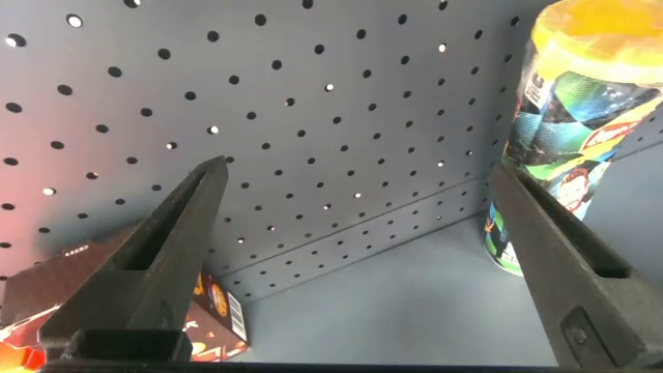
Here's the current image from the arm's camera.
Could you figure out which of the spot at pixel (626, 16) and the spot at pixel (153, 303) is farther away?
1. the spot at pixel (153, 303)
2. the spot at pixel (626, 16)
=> 2
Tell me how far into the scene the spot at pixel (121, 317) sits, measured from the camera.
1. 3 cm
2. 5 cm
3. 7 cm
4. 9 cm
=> 3
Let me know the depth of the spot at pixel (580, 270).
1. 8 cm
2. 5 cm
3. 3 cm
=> 1
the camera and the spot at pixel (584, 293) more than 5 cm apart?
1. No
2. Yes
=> 2
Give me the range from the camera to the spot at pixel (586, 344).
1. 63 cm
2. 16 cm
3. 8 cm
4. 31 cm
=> 3
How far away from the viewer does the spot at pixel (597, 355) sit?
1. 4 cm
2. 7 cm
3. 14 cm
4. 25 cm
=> 2
